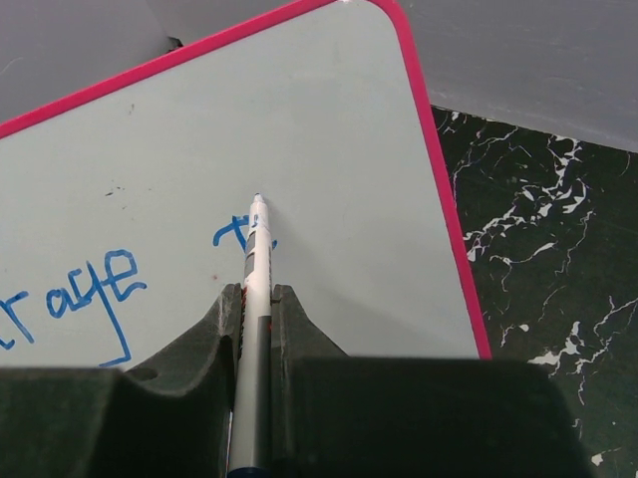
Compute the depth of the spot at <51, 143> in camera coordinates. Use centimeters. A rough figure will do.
19
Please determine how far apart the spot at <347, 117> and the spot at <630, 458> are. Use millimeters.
270
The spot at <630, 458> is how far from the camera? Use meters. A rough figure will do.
0.28
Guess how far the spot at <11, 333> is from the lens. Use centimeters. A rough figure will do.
22
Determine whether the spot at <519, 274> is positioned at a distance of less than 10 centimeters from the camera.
No.
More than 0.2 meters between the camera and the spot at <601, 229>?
Yes.
